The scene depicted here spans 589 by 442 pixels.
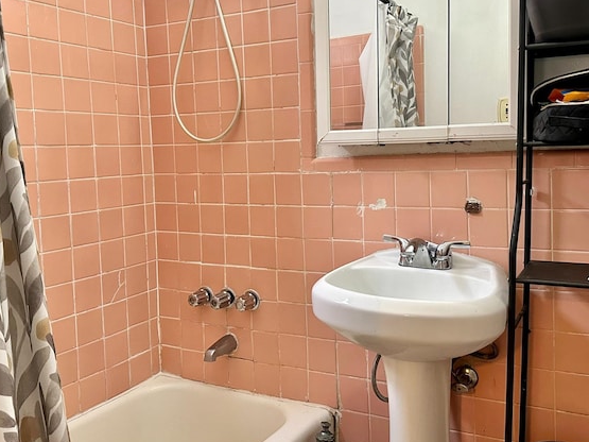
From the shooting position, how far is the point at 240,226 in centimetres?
192

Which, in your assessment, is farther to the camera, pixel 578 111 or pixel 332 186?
pixel 332 186

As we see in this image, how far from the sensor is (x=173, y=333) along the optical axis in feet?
6.83

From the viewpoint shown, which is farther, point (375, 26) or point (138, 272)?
point (138, 272)

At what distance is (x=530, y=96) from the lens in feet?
4.79

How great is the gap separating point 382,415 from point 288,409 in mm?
270

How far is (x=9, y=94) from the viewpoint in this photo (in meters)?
0.95

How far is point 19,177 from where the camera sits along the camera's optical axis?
3.11 feet

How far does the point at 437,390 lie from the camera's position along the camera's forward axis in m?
1.52

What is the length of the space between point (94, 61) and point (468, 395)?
1399 millimetres

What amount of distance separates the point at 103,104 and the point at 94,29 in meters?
0.22

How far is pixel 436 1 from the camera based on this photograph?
5.15 feet

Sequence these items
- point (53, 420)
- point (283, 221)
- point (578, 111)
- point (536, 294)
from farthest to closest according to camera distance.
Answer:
point (283, 221)
point (536, 294)
point (578, 111)
point (53, 420)

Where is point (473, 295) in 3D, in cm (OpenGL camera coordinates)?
(42, -17, -147)

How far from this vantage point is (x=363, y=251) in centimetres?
174

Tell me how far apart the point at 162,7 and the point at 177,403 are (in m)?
1.25

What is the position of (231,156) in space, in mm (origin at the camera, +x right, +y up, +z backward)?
(-189, 194, -1904)

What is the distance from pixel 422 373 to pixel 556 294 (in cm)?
37

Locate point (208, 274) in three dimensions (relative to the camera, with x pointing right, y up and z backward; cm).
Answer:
(-27, -17, -199)

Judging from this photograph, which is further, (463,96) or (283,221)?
(283,221)

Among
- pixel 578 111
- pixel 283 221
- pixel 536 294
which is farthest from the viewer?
pixel 283 221

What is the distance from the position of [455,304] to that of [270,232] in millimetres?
719

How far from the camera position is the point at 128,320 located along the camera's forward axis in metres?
2.00
